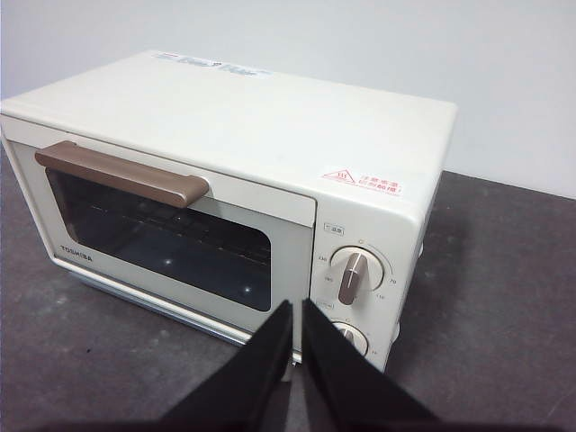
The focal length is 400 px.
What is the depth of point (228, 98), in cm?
37.1
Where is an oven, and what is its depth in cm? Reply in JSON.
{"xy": [235, 172], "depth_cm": 27.0}
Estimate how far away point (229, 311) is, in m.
0.365
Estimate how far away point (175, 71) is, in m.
0.425
